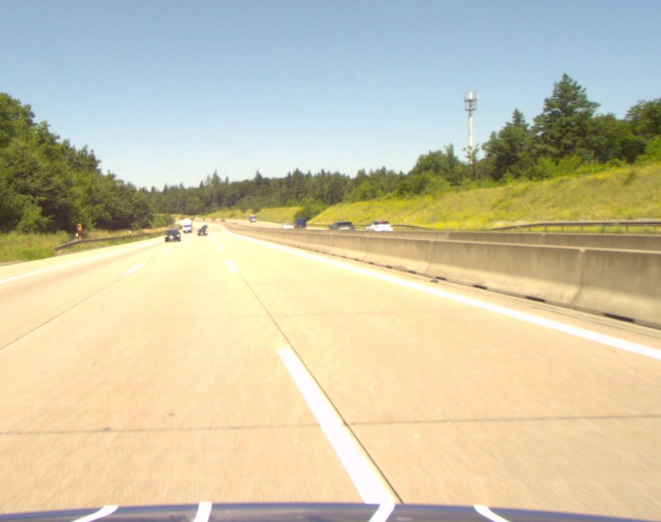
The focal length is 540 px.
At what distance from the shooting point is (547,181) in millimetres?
64503

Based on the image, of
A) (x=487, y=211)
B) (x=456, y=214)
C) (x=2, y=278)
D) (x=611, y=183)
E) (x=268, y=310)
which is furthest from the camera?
(x=456, y=214)

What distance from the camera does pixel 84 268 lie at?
2160 cm

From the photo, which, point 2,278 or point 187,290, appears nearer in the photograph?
point 187,290

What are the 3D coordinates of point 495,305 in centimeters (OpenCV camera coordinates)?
(289, 81, 1131)

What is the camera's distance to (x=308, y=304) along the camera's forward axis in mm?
11293

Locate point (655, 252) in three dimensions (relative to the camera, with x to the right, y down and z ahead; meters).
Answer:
(6.32, -0.24, 12.92)

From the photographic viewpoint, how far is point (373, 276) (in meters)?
16.8

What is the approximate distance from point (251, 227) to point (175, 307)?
68.7m

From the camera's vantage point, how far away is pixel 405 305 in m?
11.2

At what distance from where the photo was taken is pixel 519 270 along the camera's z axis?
11.8 meters

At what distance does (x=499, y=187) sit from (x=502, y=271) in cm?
6383

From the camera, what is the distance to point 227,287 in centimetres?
1455

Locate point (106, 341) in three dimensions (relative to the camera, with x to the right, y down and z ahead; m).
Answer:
(-3.37, 1.22, 7.51)

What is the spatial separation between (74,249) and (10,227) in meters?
7.04

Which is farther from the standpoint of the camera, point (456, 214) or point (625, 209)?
point (456, 214)

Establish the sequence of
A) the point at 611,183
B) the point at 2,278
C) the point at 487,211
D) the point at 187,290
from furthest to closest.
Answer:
1. the point at 487,211
2. the point at 611,183
3. the point at 2,278
4. the point at 187,290

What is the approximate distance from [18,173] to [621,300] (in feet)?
152

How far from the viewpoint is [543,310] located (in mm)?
10915

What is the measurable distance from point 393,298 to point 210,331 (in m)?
4.95

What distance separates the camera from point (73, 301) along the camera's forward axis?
11.5 m

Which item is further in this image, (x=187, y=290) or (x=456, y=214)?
(x=456, y=214)

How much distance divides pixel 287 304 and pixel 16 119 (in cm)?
6940
